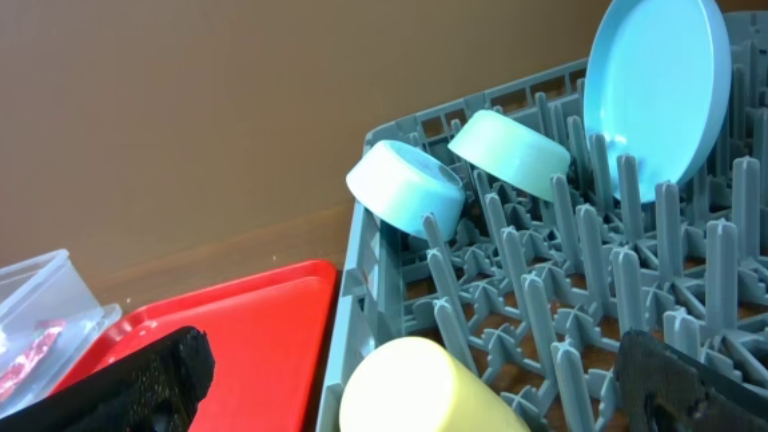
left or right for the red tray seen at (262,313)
Left.
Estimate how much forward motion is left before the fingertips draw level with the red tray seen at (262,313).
0.290 m.
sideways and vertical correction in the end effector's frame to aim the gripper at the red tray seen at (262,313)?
0.159 m to the left and 0.238 m down.
